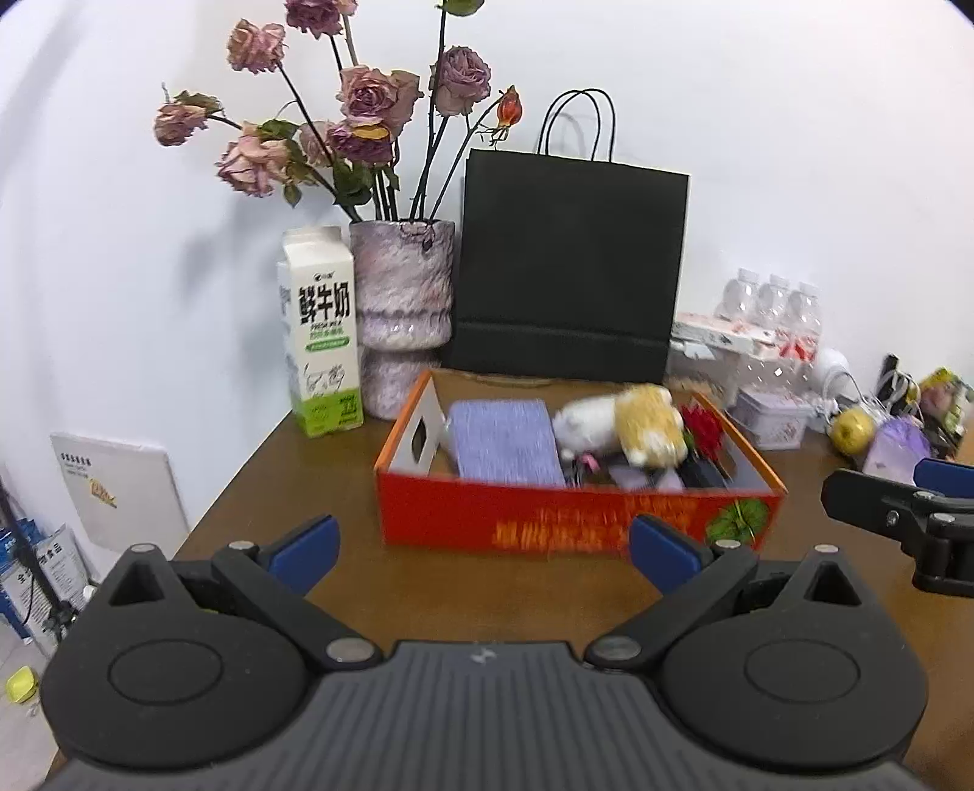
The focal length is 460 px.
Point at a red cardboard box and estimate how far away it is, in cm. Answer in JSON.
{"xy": [427, 506], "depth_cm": 32.7}
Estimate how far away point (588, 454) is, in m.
0.43
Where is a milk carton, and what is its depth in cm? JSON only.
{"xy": [316, 278], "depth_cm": 44.7}
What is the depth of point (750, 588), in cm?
8.1
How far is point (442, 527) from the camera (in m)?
0.34
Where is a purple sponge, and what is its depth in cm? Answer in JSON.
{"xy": [502, 440], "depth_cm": 43.3}
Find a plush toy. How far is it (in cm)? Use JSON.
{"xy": [647, 421], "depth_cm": 37.0}
